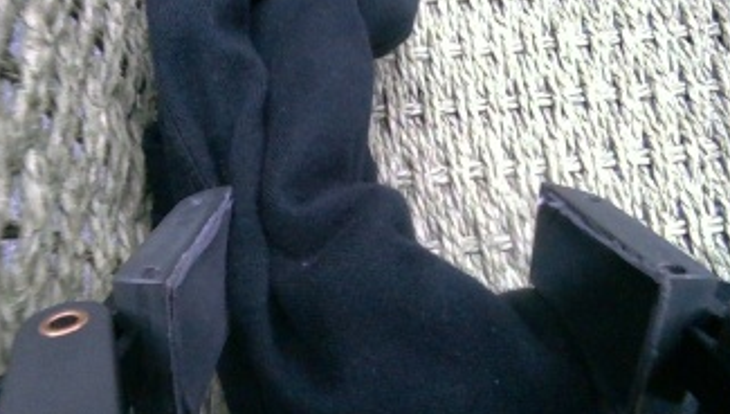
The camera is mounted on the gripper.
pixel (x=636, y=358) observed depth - 0.075 meters
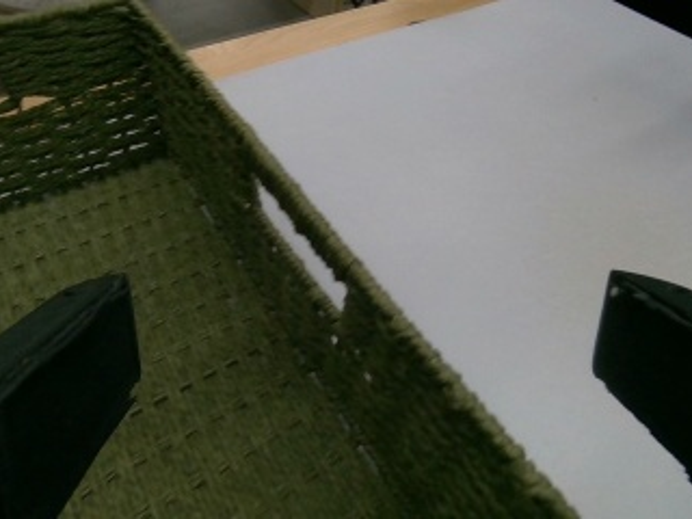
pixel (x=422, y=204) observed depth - 0.358 meters
